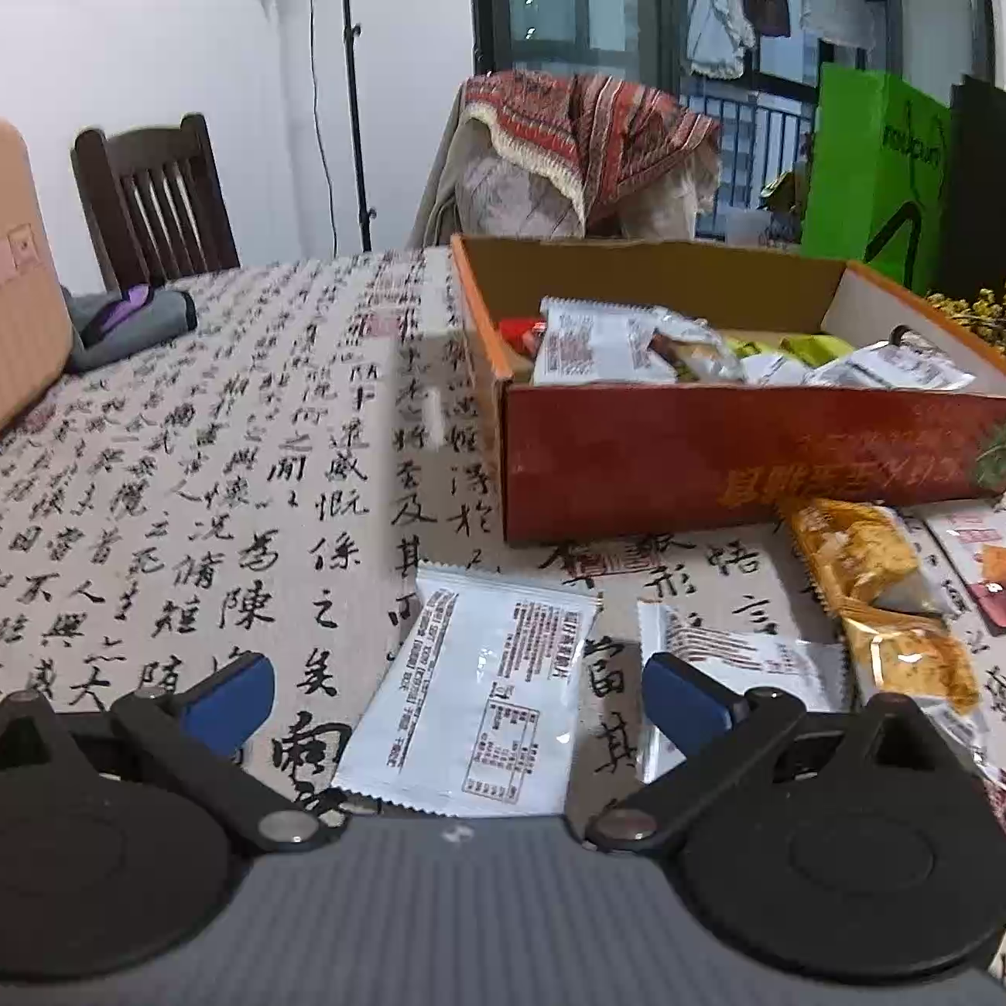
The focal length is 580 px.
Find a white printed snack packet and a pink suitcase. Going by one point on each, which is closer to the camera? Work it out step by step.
White printed snack packet: at (466, 728), depth ≈ 15.9 cm
Pink suitcase: at (1, 340), depth ≈ 30.2 cm
Depths: 15.9 < 30.2
Closer to the camera: white printed snack packet
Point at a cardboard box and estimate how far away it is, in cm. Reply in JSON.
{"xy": [586, 463], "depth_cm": 20.0}
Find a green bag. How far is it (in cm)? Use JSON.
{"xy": [879, 145], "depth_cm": 37.1}
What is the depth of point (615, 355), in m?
0.245
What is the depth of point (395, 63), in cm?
128.7
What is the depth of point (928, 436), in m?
0.201
